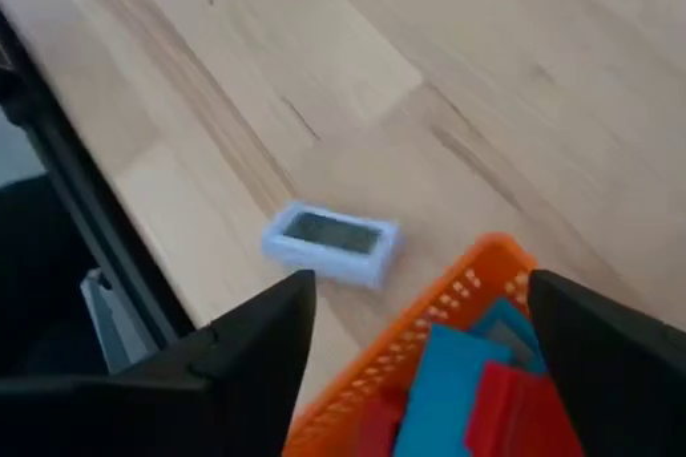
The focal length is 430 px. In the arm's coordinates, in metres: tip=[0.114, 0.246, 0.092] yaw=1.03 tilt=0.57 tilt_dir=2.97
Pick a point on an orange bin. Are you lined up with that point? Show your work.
Orange bin: at (485, 278)
Going straight down, the gripper lands at: (450, 290)
Error right in the image ≈ 0.014 m
Error up in the image ≈ 0.005 m
Image right, in the arm's axes = (cos(yaw), sin(yaw)) = (cos(1.03), sin(1.03)) = (0.515, 0.857)
Image up, in the arm's axes = (-sin(yaw), cos(yaw)) = (-0.857, 0.515)
Move = error right × image right + error up × image up = 0.014 × (0.515, 0.857) + 0.005 × (-0.857, 0.515) = (0.003, 0.015) m
New position = tip + move = (0.114, 0.246) + (0.003, 0.015) = (0.117, 0.261) m
Length of the move = √(0.003² + 0.015²) = 0.015 m
Lined up (within 0.02 m)? 0.015 < 0.02, so yes
